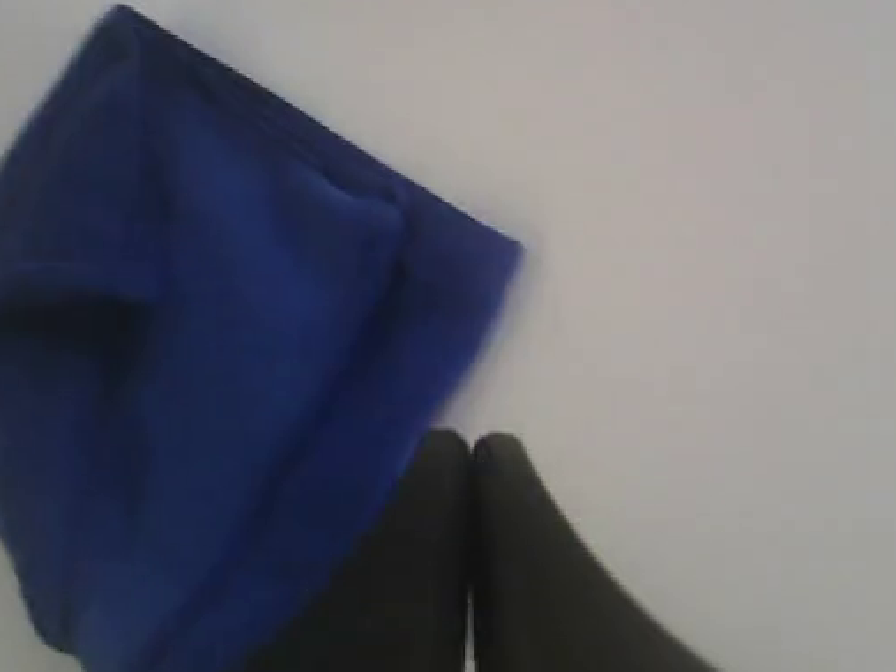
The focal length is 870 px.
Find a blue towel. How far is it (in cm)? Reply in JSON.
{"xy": [193, 331], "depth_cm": 28.8}
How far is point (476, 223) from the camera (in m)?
0.268
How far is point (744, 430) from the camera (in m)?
0.235
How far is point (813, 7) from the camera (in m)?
0.250
